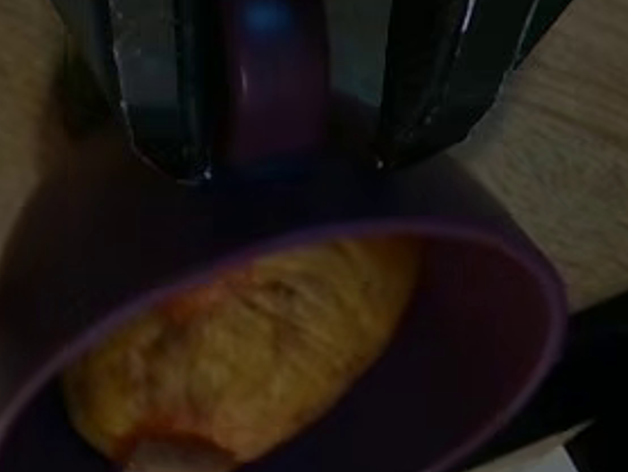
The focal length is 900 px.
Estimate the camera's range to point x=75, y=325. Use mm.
From the lens, point x=75, y=325 is about 109 millimeters away.

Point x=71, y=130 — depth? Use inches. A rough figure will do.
The estimated depth of point x=71, y=130 from the camera is 8 inches.

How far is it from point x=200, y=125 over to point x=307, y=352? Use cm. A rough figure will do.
The estimated distance from point x=307, y=352 to point x=200, y=125 is 6 centimeters.

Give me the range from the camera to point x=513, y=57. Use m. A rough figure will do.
The estimated depth of point x=513, y=57 from the camera is 0.09 meters.

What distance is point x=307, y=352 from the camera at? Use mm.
Along the camera's viewing axis, point x=307, y=352 is 144 millimeters out.

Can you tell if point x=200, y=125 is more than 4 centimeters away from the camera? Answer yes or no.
yes

